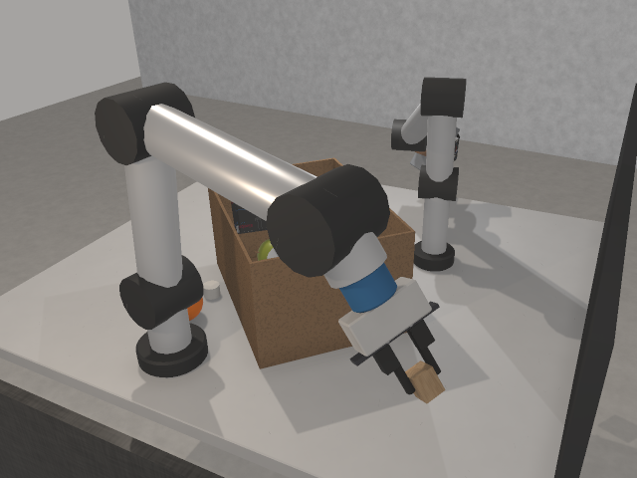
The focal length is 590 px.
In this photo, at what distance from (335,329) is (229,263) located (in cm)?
26.5

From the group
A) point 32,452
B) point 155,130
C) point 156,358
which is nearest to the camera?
point 155,130

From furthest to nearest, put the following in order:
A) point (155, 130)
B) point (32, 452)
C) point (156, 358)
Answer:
1. point (156, 358)
2. point (32, 452)
3. point (155, 130)

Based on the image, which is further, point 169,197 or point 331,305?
point 331,305

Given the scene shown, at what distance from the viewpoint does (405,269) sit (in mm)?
1080

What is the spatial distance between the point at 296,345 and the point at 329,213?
51.0cm

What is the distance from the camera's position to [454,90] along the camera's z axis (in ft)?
3.66

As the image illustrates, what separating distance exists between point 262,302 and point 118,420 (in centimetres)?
139.2

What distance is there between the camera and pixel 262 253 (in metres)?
1.26

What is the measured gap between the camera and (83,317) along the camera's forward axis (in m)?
1.23

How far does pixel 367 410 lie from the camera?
972 mm

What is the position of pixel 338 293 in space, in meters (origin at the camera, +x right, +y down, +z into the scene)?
(0.036, 0.096, 1.053)

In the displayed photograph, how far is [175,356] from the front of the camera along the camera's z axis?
1.05m

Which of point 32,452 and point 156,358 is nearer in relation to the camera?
point 32,452

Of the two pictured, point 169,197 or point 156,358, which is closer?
point 169,197

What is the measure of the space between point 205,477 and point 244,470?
1.28m

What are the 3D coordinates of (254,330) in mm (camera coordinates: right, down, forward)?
(-113, 160, 1045)

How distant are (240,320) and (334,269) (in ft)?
1.90

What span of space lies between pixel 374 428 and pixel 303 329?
21.9 cm

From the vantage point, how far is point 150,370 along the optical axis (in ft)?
3.45

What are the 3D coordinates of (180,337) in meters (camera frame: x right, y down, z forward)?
(-0.245, 0.174, 1.056)

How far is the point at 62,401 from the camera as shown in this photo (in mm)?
2221

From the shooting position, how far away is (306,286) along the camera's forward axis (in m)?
1.02
